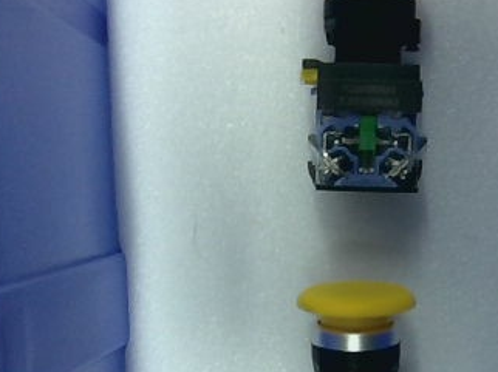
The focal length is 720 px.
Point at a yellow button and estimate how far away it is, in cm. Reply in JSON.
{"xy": [358, 306], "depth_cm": 22.0}
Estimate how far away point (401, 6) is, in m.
0.22
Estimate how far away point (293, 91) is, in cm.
25.0
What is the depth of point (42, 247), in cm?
19.6
